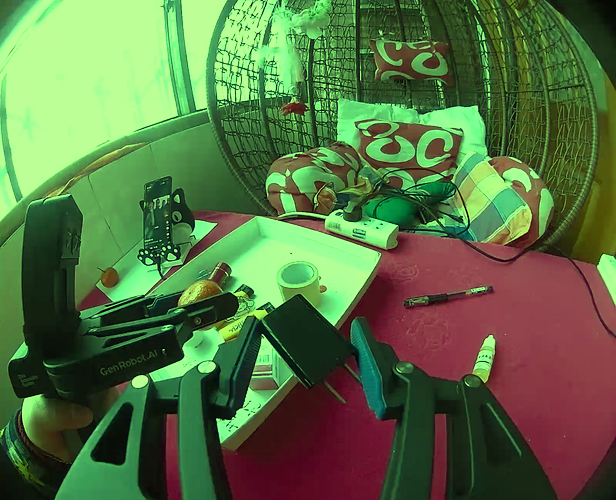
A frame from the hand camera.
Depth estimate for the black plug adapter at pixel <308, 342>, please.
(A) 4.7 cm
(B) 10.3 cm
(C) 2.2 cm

(B)

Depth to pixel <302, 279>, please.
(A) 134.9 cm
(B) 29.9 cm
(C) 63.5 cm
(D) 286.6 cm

(B)

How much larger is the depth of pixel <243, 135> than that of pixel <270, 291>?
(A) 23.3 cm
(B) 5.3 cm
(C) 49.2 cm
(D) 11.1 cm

(A)

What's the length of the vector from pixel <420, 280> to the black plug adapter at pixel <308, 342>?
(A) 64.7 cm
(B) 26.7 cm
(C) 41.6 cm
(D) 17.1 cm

(B)

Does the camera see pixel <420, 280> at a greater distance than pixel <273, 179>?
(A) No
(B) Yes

(A)

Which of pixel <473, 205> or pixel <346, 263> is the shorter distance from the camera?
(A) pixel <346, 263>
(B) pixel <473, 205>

(A)

